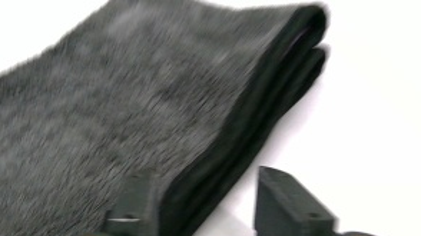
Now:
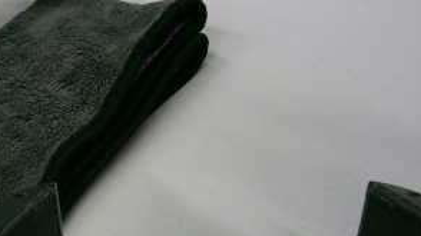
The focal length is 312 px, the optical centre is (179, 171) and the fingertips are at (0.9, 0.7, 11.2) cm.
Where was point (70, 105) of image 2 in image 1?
[178, 123]
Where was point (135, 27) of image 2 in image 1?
[242, 36]
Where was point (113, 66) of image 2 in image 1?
[231, 81]
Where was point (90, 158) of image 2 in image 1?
[208, 190]
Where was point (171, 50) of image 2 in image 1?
[292, 66]
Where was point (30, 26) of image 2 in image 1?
[108, 28]
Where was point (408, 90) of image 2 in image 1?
out of view
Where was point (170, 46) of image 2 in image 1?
[290, 59]
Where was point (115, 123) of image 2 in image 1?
[236, 149]
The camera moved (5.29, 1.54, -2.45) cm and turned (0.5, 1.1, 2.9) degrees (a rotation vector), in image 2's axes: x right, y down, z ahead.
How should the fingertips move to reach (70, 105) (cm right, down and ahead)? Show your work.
Match in image 1: (178, 123)
Lens distortion: small
Corrected for the turn = (178, 123) rotated by (-0.5, -1.1, -2.9) degrees = (170, 126)
Parallax in x = 170 - 70 = 100 px
Pixels from centre = 170 - 179 = -9 px
Depth = (focal length * move right - pixels from centre * move ahead) / parallax = (312 * 5.29 - (-9) * (-2.45)) / 100 = (1650.48 - 22.05) / 100 = 1628.43 / 100 = 16.3 cm
Right of the camera = (x - centre x) * depth / focal length = (70 - 179) * 16.3 / 312 = -5.7 cm
Down from the camera = (y - centre y) * depth / focal length = (105 - 171) * 16.3 / 312 = -3.4 cm
Offset = (right, down, depth) - fingertips = (-5.7, -3.4, 16.3) - (0.9, 0.7, 11.2) = (-6.6, -4.1, 5.1) cm
Is that point where the fingertips would close? no
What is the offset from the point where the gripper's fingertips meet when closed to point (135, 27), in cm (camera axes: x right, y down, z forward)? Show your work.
Match in image 1: (242, 36)
Lens distortion: small
Corrected for the turn = (242, 36) rotated by (-0.5, -1.1, -2.9) degrees = (229, 37)
Parallax in x = 229 - 135 = 94 px
Pixels from centre = 229 - 179 = 50 px
Depth = (focal length * move right - pixels from centre * move ahead) / parallax = (312 * 5.29 - 50 * (-2.45)) / 94 = (1650.48 - (-122.5)) / 94 = 1772.98 / 94 = 18.9 cm
Right of the camera = (x - centre x) * depth / focal length = (135 - 179) * 18.9 / 312 = -2.7 cm
Down from the camera = (y - centre y) * depth / focal length = (27 - 171) * 18.9 / 312 = -8.7 cm
Offset = (right, down, depth) - fingertips = (-2.7, -8.7, 18.9) - (0.9, 0.7, 11.2) = (-3.6, -9.4, 7.7) cm
Is that point where the fingertips would close? no
